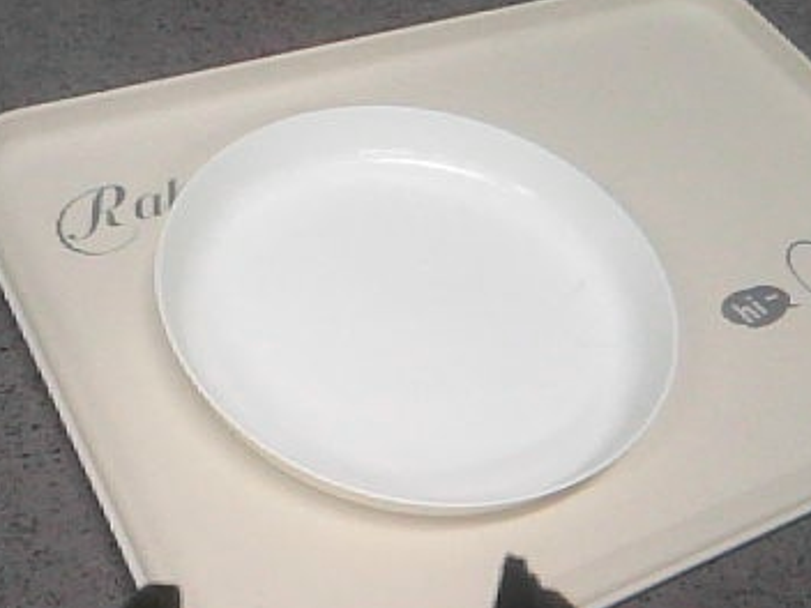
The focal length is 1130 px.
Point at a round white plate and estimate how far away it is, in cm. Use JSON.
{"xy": [429, 318], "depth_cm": 40.2}
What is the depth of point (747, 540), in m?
0.367
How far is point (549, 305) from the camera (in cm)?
41.4
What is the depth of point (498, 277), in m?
0.419
